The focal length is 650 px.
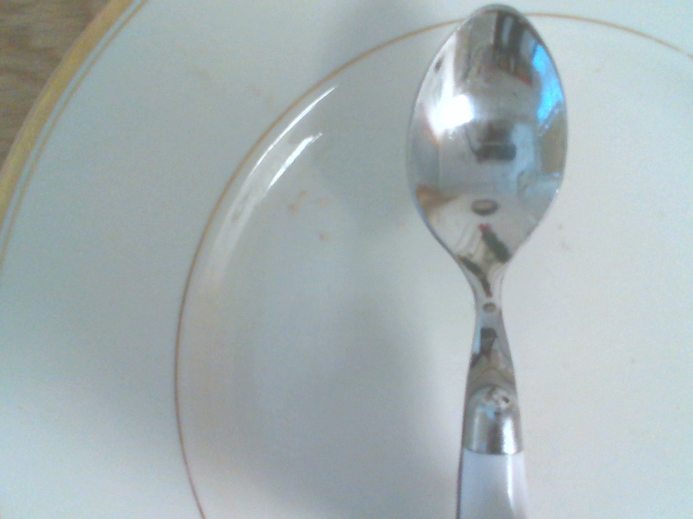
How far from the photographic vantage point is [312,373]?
0.512 ft

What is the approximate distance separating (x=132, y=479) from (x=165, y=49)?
95 mm

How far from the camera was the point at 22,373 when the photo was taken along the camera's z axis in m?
0.14

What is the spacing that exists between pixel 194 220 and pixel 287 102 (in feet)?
0.12

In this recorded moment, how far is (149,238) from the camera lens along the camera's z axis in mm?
150

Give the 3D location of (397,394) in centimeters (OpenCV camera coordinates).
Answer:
(1.2, 3.4, 15.7)

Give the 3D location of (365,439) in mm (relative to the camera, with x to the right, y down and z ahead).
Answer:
(4, 44, 155)

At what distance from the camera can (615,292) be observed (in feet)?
0.53

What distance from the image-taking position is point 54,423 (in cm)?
13.9

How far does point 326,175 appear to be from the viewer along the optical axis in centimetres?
16.1

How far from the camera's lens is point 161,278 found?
0.493 ft

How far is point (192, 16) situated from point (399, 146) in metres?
0.06

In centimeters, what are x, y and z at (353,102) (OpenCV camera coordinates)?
(0.1, -3.7, 16.1)

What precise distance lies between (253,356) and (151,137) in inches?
2.19

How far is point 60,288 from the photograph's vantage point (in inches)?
5.62

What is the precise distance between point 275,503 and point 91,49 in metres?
0.11

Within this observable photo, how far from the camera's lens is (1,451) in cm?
13.5

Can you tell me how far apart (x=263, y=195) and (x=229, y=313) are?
0.03 m
